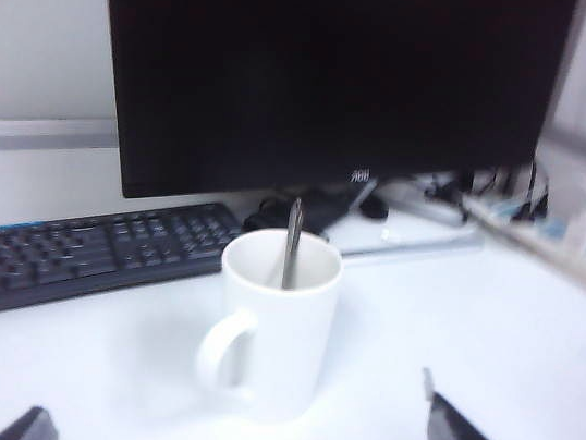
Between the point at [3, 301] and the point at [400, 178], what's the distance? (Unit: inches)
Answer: Around 17.5 in.
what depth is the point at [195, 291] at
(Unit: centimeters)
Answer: About 50.4 cm.
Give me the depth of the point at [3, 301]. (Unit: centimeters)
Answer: About 43.5 cm from the camera.
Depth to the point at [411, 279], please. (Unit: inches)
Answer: About 22.4 in from the camera.
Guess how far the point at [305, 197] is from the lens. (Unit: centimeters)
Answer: 65.6 cm from the camera.
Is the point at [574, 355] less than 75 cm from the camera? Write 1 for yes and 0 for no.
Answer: 1
